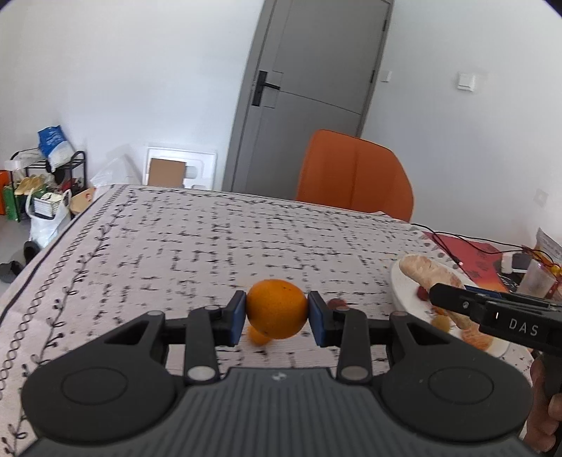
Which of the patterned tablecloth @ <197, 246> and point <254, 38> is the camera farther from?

Point <254, 38>.

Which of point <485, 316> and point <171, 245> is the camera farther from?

Point <171, 245>.

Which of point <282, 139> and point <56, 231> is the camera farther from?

Point <282, 139>.

